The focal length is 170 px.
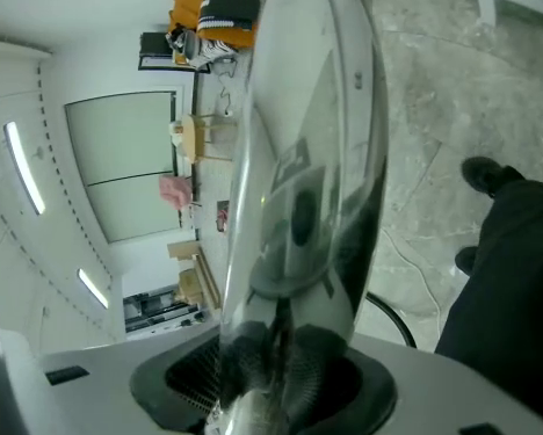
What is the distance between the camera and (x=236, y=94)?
1.70m

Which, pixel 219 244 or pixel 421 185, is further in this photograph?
pixel 219 244

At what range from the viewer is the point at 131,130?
9.116ft

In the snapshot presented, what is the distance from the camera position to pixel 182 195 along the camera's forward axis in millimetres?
3487

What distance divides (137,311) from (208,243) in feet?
16.09

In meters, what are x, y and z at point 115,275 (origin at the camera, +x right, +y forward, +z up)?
(-4.630, 3.934, -1.609)

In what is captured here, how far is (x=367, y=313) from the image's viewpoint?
824 millimetres

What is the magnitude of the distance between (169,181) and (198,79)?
2.13 metres

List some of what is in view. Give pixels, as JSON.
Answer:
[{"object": "metal tube", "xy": [302, 150]}]

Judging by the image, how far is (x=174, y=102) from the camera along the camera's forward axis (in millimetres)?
2979

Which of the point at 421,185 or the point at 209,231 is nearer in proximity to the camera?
the point at 421,185

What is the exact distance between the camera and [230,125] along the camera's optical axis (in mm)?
1937

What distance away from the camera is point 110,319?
2774 mm

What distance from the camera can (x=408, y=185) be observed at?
0.61m

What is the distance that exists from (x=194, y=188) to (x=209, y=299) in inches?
118.21

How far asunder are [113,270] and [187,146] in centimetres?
468.0

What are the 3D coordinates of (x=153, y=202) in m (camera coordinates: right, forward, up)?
(-2.906, 3.865, 0.433)

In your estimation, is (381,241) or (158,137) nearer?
(381,241)
